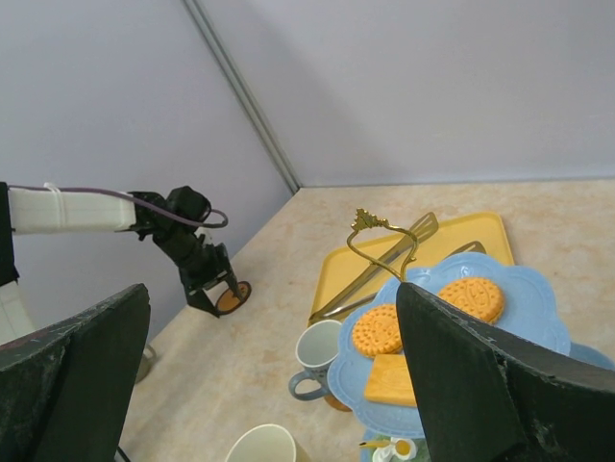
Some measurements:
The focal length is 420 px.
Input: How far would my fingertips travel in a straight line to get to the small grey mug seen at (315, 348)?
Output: About 38.9 cm straight-line.
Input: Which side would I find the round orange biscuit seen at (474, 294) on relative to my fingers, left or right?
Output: That's right.
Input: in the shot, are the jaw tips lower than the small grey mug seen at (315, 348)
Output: No.
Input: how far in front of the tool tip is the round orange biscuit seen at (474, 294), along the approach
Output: Close to 7.2 cm.
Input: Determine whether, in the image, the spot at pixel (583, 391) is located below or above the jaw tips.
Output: In the image, the spot at pixel (583, 391) is below the jaw tips.
